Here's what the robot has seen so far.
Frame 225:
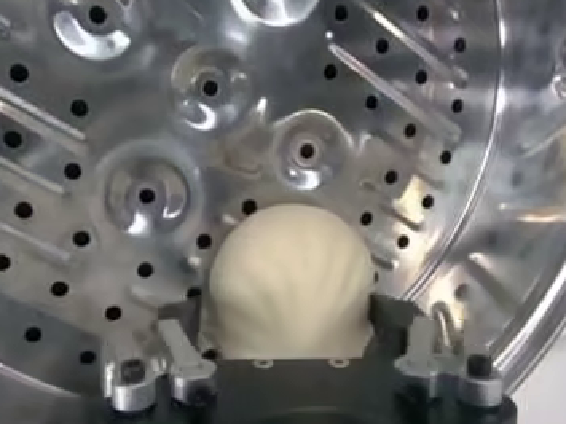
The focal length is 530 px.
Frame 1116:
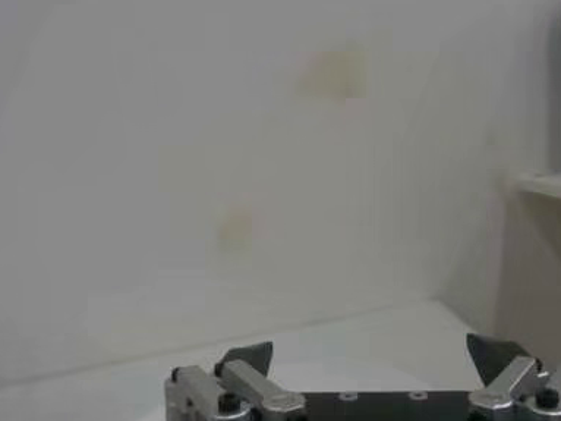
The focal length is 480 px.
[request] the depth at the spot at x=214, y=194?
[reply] Approximately 64.2 cm
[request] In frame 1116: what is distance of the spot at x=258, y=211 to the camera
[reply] Approximately 65.1 cm
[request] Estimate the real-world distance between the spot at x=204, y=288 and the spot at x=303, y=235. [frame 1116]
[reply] Approximately 14.9 cm
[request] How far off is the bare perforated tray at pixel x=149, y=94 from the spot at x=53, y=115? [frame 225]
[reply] Approximately 3.8 cm
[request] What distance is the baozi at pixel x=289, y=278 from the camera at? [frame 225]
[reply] Approximately 22.6 cm
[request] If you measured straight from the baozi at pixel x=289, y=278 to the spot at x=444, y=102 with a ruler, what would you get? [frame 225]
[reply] Approximately 11.1 cm
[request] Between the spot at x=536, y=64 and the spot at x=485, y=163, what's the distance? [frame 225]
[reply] Approximately 5.1 cm
